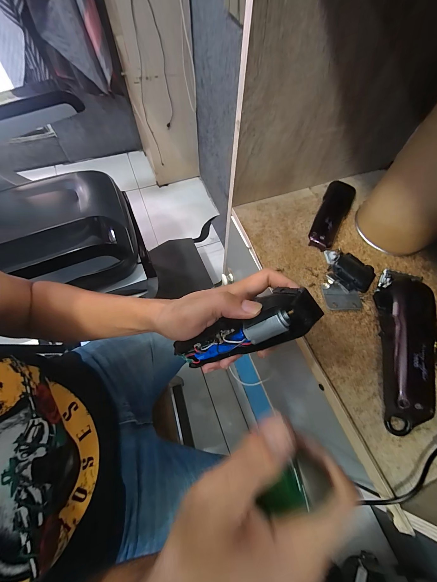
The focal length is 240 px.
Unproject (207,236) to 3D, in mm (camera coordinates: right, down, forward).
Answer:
(-54, -278, 1231)

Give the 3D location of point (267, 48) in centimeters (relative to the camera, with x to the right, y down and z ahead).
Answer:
(4.2, -21.0, 21.1)

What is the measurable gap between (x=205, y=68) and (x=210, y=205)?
0.64 meters

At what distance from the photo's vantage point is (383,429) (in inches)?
9.54

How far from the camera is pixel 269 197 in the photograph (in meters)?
0.38

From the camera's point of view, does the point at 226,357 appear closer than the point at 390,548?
Yes

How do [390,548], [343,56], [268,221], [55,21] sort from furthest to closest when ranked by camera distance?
1. [55,21]
2. [390,548]
3. [268,221]
4. [343,56]

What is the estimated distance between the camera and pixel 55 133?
5.051 feet

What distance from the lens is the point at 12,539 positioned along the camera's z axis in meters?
0.22

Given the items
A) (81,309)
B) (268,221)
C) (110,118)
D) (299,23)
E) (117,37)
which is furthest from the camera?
(110,118)

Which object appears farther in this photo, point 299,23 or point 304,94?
point 304,94

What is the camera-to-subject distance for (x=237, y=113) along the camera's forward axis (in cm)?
25.8

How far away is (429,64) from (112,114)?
1.79m

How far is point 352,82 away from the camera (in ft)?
0.88

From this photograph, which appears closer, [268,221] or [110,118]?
[268,221]

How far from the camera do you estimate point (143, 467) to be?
1.487 ft

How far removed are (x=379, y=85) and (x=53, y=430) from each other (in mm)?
555

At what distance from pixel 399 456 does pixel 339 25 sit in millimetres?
398

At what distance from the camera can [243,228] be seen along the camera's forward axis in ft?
1.18

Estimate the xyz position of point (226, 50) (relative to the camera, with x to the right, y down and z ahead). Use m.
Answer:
(0.029, -0.853, 0.862)

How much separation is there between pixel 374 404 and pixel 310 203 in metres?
0.29

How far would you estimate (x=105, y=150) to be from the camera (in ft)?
5.62

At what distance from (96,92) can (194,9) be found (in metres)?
0.63
